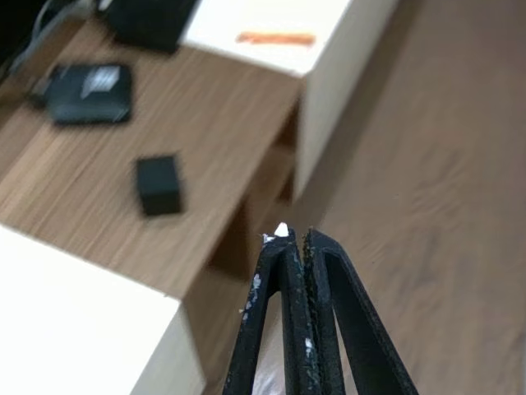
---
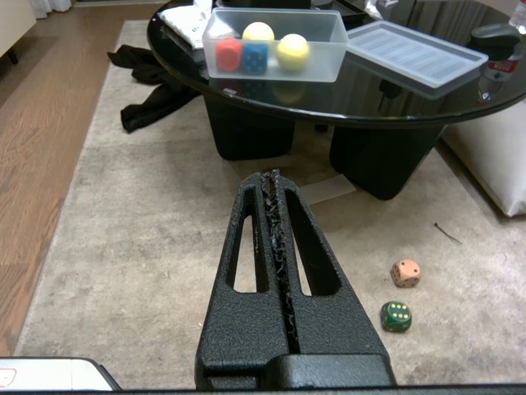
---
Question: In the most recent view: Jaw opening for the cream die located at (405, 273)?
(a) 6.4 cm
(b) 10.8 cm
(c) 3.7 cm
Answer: (a) 6.4 cm

